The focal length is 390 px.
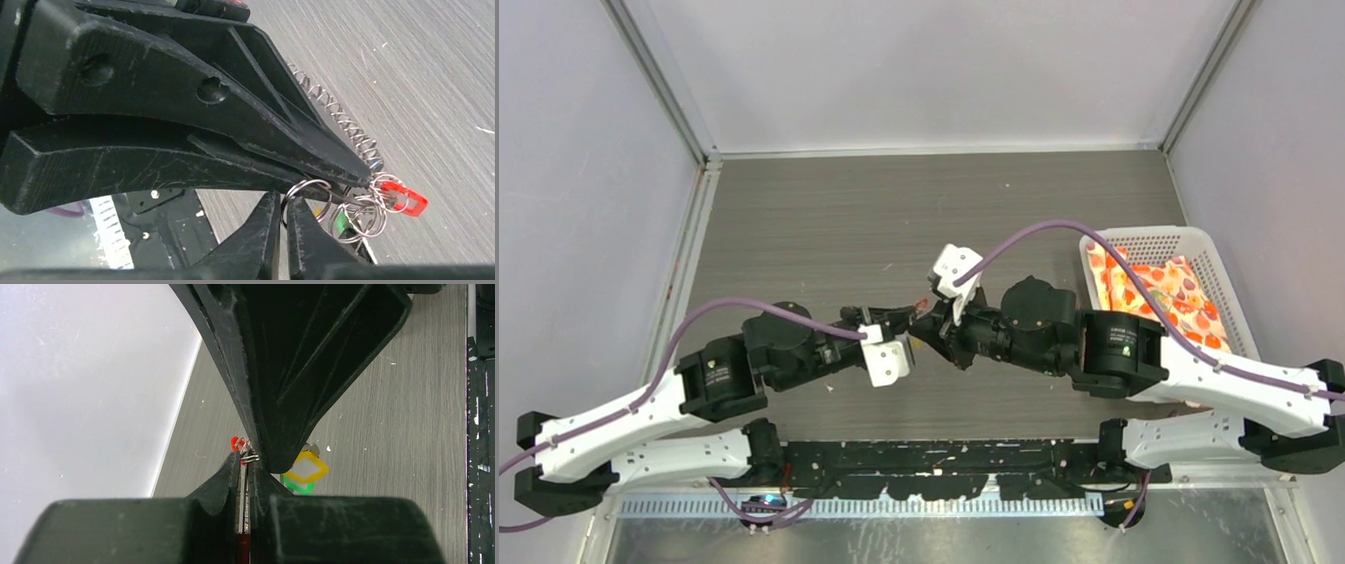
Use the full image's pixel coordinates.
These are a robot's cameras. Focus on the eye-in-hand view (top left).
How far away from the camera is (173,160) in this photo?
0.123 m

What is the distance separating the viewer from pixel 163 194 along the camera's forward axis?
1.674ft

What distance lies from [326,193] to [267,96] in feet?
0.142

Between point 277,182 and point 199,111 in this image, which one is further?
point 277,182

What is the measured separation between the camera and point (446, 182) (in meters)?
0.465

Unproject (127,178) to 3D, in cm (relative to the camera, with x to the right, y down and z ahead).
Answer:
(-3.5, 1.2, 11.9)

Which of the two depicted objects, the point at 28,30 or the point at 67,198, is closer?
the point at 28,30

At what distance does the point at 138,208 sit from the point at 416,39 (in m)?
0.455

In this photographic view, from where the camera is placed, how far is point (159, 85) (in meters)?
0.103

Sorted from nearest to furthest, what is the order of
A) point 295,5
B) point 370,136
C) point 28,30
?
point 28,30
point 370,136
point 295,5

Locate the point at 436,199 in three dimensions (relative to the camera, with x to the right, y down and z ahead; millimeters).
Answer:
(233, 74, 457)

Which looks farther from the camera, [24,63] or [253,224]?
[253,224]

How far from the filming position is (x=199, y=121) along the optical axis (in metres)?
0.117

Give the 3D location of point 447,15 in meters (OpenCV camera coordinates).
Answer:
(0.304, -0.189, 0.571)

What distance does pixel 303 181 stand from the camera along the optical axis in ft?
0.473

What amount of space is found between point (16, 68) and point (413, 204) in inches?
6.20

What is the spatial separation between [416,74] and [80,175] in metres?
0.525

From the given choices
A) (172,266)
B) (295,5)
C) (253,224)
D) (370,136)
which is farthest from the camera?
(295,5)

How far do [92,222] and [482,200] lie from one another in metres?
0.488

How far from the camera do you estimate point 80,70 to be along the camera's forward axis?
8.7cm

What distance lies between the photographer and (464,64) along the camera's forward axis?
0.531 meters

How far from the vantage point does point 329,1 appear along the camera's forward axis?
0.617 meters

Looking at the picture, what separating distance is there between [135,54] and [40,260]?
19.71 inches
